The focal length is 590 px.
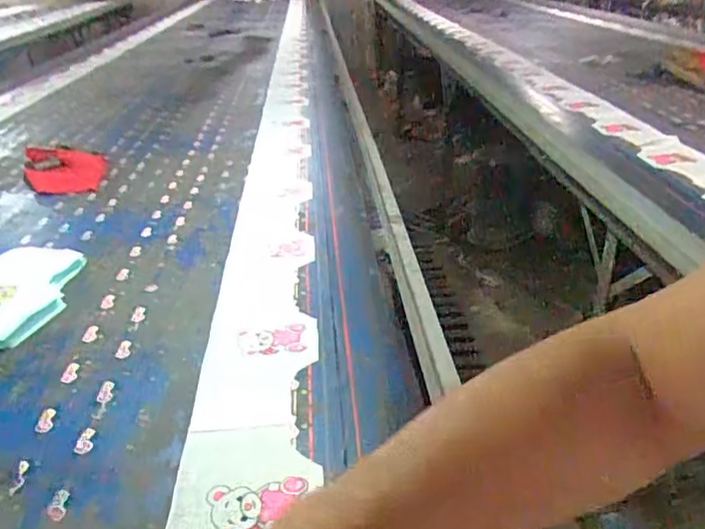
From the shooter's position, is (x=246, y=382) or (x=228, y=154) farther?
(x=228, y=154)

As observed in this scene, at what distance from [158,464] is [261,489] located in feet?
0.35

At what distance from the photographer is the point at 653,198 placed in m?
1.10

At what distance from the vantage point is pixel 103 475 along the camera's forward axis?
1.812 feet

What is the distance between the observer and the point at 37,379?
0.68 meters

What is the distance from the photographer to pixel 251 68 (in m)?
2.81

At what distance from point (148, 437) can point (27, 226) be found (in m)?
0.66

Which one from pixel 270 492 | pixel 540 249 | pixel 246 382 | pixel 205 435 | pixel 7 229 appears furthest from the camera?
pixel 540 249

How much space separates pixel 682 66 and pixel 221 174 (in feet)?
5.91

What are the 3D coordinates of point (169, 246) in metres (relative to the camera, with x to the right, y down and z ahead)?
(-0.300, -0.030, 0.966)

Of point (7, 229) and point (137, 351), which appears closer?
point (137, 351)

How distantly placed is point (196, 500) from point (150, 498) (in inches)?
1.70

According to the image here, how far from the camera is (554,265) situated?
1427 mm

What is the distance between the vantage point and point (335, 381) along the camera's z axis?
67.3 cm

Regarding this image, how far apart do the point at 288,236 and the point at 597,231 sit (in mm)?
739

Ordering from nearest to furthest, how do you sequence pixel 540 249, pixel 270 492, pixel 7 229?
pixel 270 492, pixel 7 229, pixel 540 249

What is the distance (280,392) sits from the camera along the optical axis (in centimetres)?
64.4

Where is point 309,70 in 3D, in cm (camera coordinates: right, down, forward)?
(-17.4, -78.0, 237.0)

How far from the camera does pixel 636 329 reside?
35.3cm

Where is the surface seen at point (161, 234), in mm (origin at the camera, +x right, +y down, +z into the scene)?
(-330, -53, 1018)

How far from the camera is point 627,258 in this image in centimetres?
132.5

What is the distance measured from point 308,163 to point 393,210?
0.774ft
